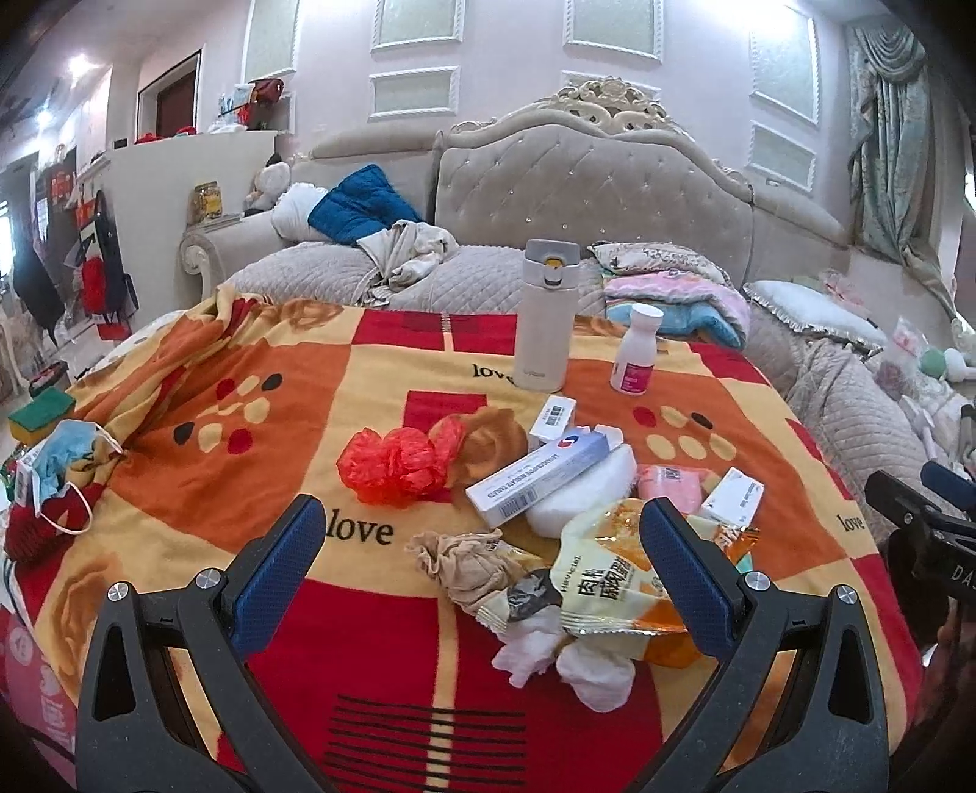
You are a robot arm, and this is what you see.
Is the white flask near (550, 268) small enough across to fit a 140 millimetres opening? yep
Compare the white flask near (550, 268) with the pink label near (635, 381): which one is closer to the camera? Reply in plain English. The nearer one is the white flask.
Please determine how far apart the tufted headboard near (615, 174) and the pink packet near (672, 483) are. Reply in plain English. It's about 1454 millimetres.
Can you tell me which is farther away, the pink packet or the tufted headboard near (615, 174)? Reply in plain English. The tufted headboard, it's more distant.
